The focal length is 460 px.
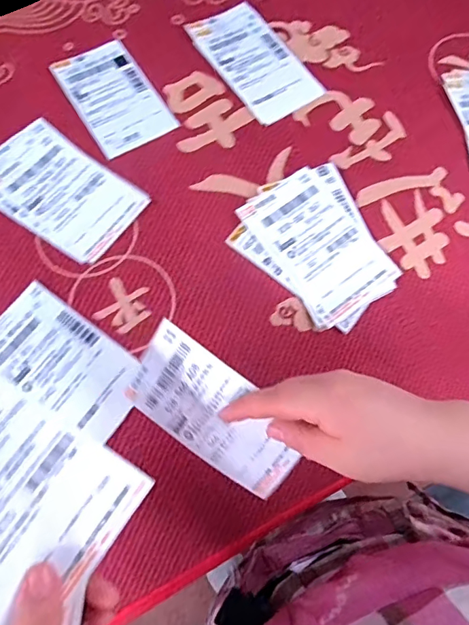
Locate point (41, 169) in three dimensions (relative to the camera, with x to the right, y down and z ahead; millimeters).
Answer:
(-177, -131, 417)

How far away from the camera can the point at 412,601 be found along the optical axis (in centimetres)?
21.3

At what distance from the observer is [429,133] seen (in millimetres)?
439

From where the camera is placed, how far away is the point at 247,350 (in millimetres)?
374

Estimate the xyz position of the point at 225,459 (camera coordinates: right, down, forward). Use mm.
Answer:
(-7, 106, 330)

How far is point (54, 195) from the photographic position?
40.7 cm

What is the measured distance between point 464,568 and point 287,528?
9.41 inches

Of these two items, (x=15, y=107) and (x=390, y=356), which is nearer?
(x=390, y=356)

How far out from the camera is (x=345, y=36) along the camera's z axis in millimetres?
476

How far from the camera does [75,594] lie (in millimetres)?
246

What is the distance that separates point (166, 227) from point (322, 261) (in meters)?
0.139

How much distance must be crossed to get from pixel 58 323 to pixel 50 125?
200mm

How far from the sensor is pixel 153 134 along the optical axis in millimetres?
434

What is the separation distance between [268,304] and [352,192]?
5.23 inches

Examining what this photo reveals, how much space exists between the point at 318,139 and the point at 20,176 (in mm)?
279

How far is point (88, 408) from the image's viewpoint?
1.142 ft

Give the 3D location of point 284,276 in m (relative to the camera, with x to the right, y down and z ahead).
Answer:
(0.043, -0.031, 0.390)

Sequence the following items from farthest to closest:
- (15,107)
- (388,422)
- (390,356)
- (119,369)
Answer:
(15,107), (390,356), (119,369), (388,422)

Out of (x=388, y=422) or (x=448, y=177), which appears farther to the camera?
(x=448, y=177)

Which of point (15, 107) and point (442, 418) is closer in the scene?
point (442, 418)

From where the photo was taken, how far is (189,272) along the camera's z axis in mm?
386

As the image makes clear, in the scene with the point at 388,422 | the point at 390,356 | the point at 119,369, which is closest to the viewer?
the point at 388,422

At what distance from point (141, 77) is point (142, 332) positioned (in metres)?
0.268
